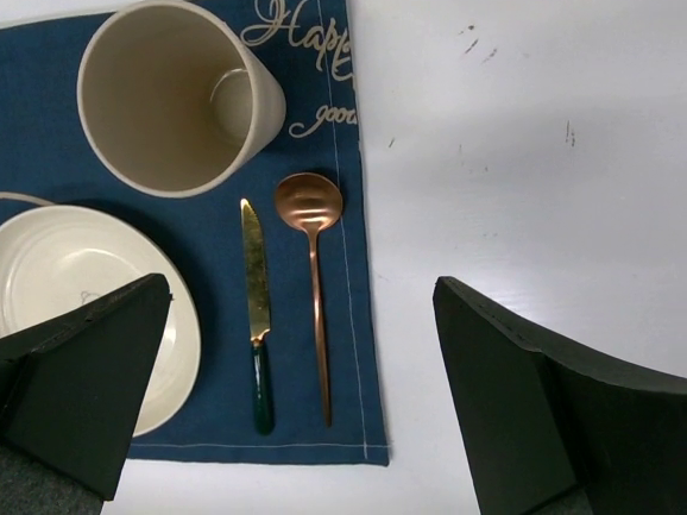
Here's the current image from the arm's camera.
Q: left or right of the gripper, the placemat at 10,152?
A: I'd say left.
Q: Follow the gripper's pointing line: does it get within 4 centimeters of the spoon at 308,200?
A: no
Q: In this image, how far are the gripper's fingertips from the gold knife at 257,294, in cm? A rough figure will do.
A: approx 22 centimeters
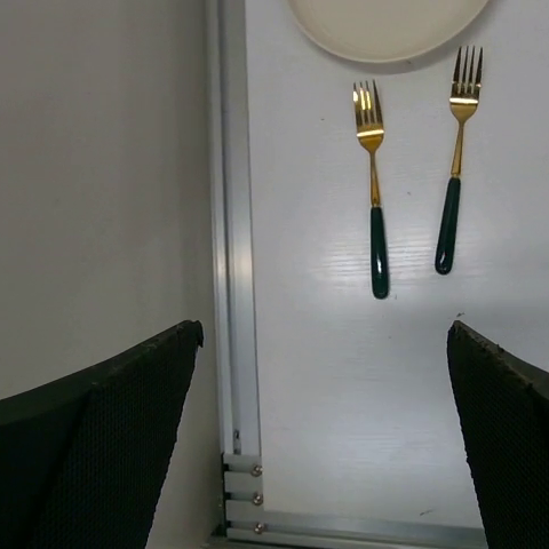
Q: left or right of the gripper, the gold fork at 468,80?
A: I'd say right.
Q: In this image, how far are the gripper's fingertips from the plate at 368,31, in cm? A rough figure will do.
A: approx 35 centimeters
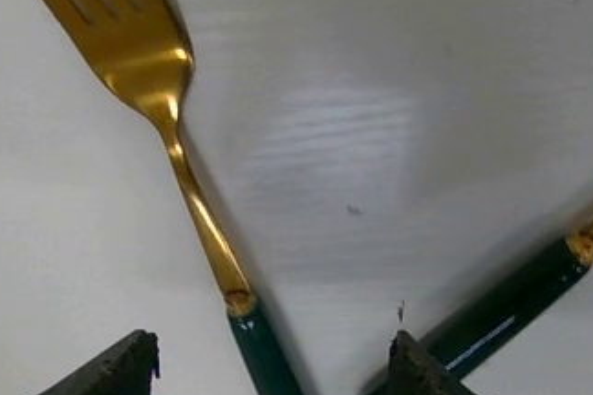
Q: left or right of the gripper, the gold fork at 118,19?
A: I'd say left.
